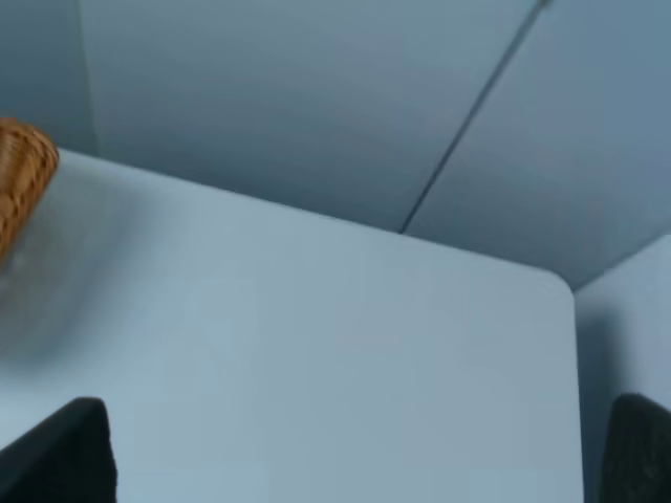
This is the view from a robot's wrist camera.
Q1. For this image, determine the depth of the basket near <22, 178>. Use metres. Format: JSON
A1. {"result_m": 0.519}

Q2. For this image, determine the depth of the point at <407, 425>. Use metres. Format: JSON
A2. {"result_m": 0.545}

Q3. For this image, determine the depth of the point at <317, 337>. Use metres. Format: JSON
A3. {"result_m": 0.568}

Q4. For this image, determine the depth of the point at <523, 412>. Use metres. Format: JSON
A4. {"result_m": 0.580}

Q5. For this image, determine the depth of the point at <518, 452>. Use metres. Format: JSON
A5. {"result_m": 0.558}

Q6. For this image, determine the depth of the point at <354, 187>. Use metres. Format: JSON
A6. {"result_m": 0.730}

